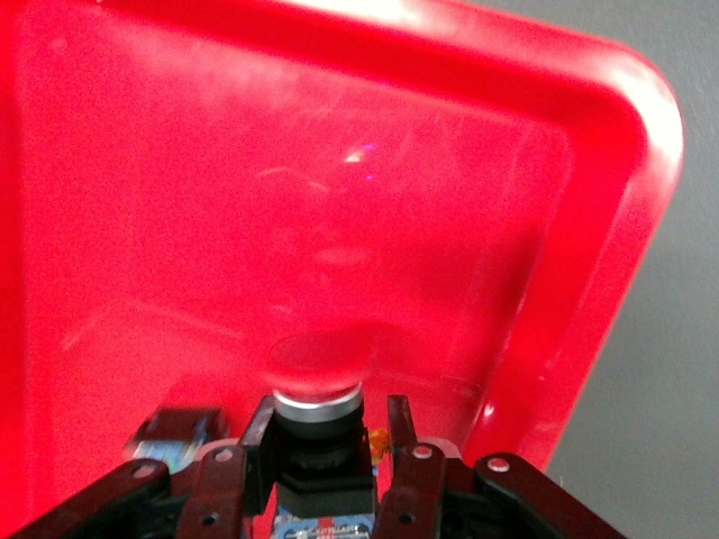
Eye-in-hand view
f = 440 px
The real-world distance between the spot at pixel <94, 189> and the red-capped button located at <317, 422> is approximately 5.4 inches.
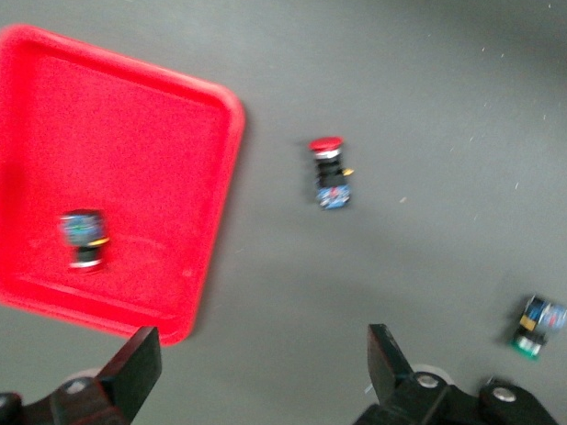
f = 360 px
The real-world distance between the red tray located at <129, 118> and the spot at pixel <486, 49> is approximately 15.8 inches.
